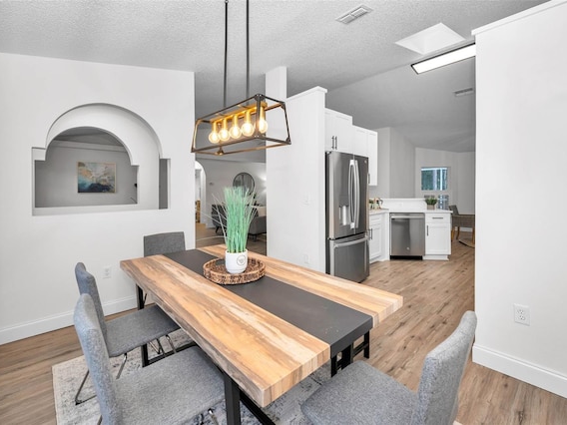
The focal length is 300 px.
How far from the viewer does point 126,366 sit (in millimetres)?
2214

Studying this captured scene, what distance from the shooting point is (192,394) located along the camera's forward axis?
1234mm

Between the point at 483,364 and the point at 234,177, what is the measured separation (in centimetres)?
1002

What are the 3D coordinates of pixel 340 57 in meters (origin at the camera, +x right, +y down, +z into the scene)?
(0.63, -1.70, 3.25)

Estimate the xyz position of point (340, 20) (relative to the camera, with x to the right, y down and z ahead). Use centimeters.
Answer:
(49, -164, 253)

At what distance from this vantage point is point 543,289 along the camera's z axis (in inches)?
74.9

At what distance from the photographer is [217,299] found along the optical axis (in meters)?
1.49

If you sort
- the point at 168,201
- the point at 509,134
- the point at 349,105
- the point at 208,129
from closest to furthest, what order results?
the point at 509,134
the point at 168,201
the point at 349,105
the point at 208,129

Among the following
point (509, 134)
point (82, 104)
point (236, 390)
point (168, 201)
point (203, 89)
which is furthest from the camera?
point (203, 89)

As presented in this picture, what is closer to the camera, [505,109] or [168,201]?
[505,109]

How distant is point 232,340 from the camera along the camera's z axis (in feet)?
3.60

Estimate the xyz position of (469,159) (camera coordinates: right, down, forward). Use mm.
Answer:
(5581, -1597, 8777)

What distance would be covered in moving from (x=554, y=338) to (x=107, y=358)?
8.19 ft

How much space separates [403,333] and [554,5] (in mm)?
2573

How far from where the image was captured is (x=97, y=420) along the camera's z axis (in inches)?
67.3

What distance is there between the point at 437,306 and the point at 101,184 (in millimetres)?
5200

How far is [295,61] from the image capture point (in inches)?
133

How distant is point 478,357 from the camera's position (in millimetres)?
2171

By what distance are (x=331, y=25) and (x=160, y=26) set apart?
1463 mm

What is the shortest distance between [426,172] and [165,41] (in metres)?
8.36

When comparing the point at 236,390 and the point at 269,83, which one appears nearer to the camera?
the point at 236,390

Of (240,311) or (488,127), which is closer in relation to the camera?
(240,311)

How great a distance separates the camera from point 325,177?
11.8ft
